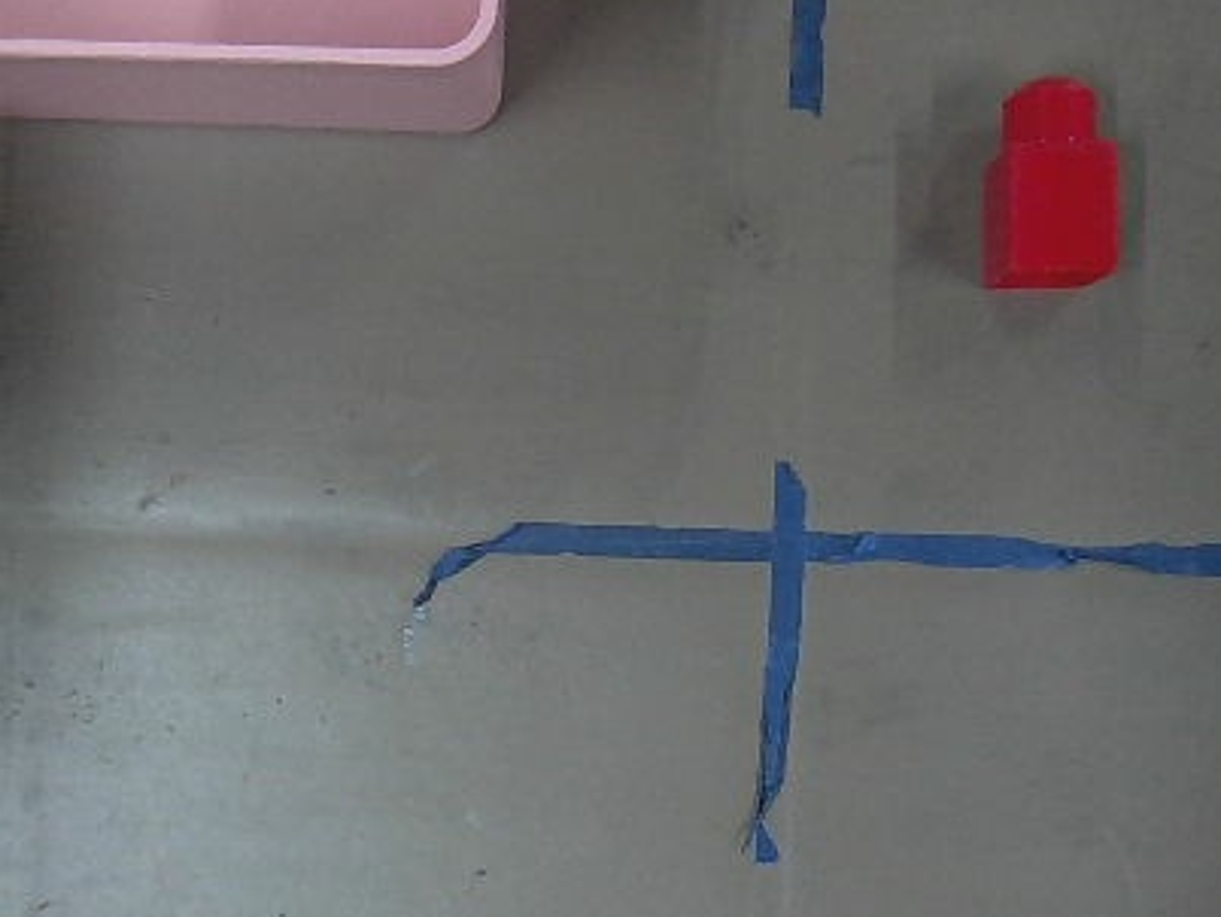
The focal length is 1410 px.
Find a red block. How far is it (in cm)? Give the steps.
Pixel: (1052, 183)
Edges: (1053, 77), (1053, 289)
Size in the image = 289 − 77 = 212 px
True size ≈ 6.1 cm
Depth = focal length × true size / size in the image = 1410 × 6.1 / 212 = 40.6 cm
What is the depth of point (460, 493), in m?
0.453
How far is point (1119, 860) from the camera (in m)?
0.448
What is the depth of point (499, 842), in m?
0.461
